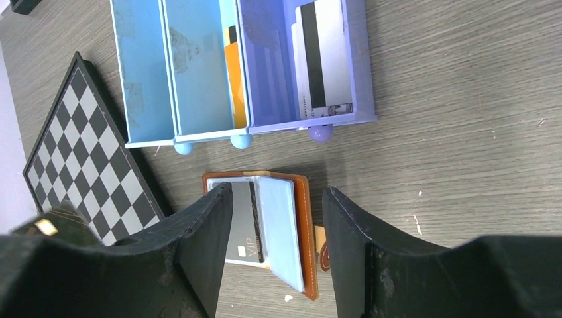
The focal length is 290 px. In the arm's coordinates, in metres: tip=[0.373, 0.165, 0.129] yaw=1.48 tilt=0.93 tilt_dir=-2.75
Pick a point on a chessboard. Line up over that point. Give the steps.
Chessboard: pixel (83, 171)
Spot straight below the gripper: (349, 170)
Gap right in the picture ≈ -0.402 m
Gap up in the picture ≈ -0.029 m
Picture right, in the arm's axes = (cos(yaw), sin(yaw)) = (cos(1.48), sin(1.48)) = (0.091, 0.996)
Picture up, in the arm's axes = (-sin(yaw), cos(yaw)) = (-0.996, 0.091)
Move = gap right × picture right + gap up × picture up = -0.402 × (0.091, 0.996) + (-0.029) × (-0.996, 0.091) = (-0.008, -0.403) m
Goal = tip + move = (0.373, 0.165) + (-0.008, -0.403) = (0.365, -0.238) m
Length of the move = √((-0.008)² + (-0.403)²) = 0.403 m
Lined up already (within 0.02 m)? 0.403 ≥ 0.02, so no
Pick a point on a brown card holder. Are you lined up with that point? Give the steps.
Brown card holder: pixel (305, 228)
Spot straight below the gripper: (349, 170)
Gap right in the picture ≈ -0.021 m
Gap up in the picture ≈ -0.044 m
Picture right, in the arm's axes = (cos(yaw), sin(yaw)) = (cos(1.48), sin(1.48)) = (0.091, 0.996)
Picture up, in the arm's axes = (-sin(yaw), cos(yaw)) = (-0.996, 0.091)
Move = gap right × picture right + gap up × picture up = -0.021 × (0.091, 0.996) + (-0.044) × (-0.996, 0.091) = (0.042, -0.025) m
Goal = tip + move = (0.373, 0.165) + (0.042, -0.025) = (0.415, 0.140) m
Length of the move = √(0.042² + (-0.025)²) = 0.049 m
Lined up (within 0.02 m)? 0.049 ≥ 0.02, so no
